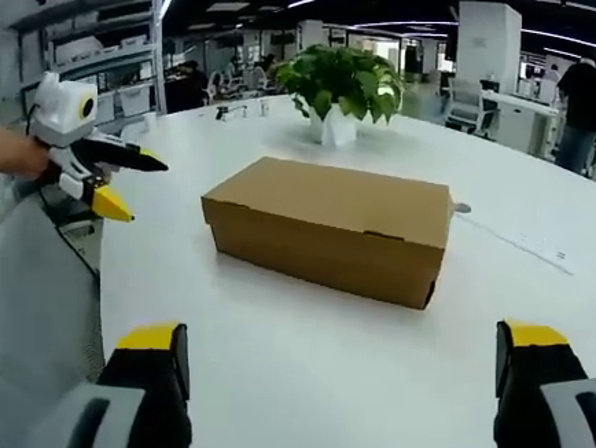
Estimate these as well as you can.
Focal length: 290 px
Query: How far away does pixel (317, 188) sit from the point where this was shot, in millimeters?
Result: Around 365 millimeters
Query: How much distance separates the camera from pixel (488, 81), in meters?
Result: Around 3.82 meters
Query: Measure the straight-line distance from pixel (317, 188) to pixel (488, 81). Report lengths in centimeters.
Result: Around 534 centimeters
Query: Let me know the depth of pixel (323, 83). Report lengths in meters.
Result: Around 0.68 meters
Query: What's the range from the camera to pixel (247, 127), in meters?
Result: Around 1.08 meters
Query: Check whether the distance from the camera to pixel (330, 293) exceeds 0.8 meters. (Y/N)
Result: N
